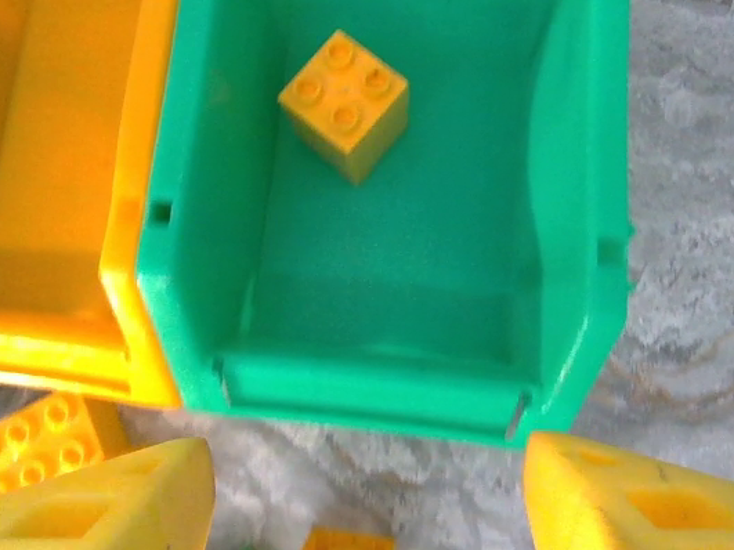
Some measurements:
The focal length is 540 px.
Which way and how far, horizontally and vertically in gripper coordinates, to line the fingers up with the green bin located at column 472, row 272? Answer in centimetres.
Move the gripper 4.1cm right and 2.1cm down.

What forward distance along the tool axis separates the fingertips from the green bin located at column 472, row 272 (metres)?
0.114m or so.

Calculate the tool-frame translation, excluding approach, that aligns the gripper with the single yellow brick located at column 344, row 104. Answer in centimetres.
The gripper should go 0.6cm left and 4.2cm up.

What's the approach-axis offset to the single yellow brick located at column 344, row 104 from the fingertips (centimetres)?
Approximately 11.2cm.

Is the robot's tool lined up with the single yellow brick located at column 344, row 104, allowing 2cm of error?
Nope.

